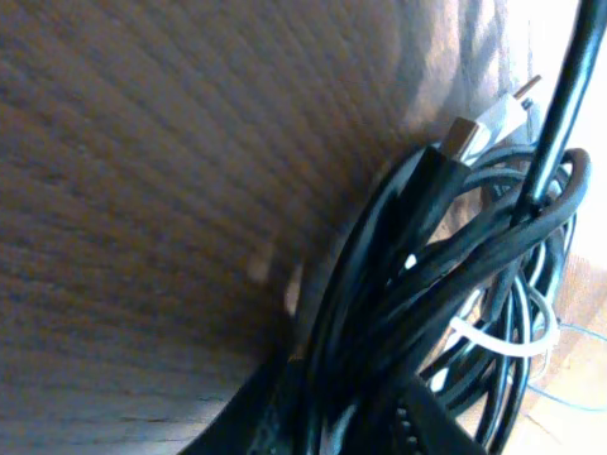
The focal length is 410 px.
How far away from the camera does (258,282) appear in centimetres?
8.3

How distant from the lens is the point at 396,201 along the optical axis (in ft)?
0.284

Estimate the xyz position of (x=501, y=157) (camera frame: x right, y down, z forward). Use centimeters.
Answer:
(5.4, -1.9, 10.9)

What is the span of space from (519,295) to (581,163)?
0.154ft

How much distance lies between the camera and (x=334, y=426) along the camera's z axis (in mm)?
79

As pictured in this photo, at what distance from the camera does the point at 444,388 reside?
127 millimetres

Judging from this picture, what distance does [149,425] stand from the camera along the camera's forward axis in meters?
0.081

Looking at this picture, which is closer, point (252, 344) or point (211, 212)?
point (211, 212)

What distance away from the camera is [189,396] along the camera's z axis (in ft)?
0.277

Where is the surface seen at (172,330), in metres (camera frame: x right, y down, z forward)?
(-0.023, 0.018, 0.073)

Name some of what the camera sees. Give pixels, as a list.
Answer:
- black cables (454, 254)

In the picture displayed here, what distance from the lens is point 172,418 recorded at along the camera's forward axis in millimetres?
84

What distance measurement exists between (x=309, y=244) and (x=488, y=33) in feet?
0.219

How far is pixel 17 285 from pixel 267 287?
0.043m

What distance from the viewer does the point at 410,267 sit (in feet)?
0.272

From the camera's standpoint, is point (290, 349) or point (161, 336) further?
point (290, 349)

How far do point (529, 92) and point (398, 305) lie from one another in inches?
3.45

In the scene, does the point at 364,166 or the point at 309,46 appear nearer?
the point at 309,46
